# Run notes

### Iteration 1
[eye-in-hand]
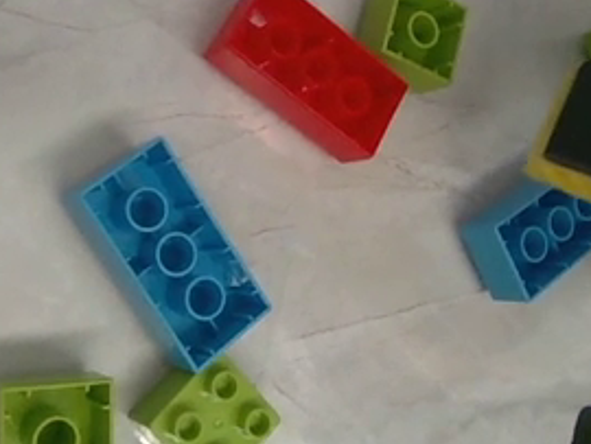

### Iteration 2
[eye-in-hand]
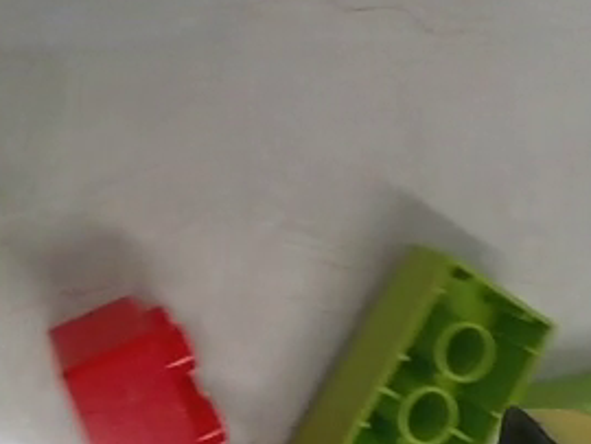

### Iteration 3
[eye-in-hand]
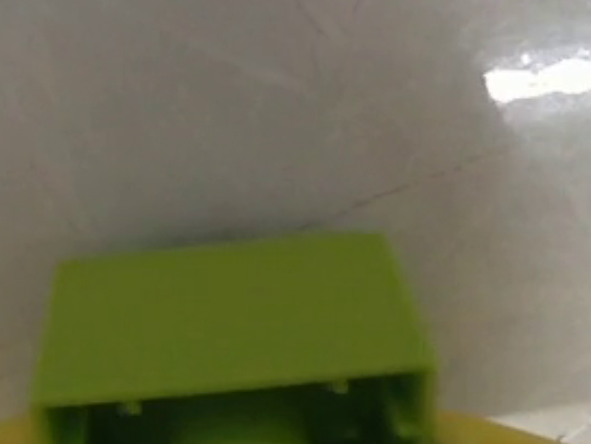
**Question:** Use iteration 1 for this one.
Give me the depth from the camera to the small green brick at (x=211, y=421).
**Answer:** 0.262 m

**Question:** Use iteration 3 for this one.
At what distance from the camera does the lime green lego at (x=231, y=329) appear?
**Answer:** 0.071 m

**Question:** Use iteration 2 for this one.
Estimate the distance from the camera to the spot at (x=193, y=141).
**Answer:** 0.186 m

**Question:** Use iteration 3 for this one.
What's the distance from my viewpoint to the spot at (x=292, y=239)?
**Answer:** 0.081 m

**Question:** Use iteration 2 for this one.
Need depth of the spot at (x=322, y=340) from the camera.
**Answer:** 0.203 m

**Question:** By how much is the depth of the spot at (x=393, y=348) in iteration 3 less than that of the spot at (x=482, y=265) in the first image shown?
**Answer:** 0.263 m

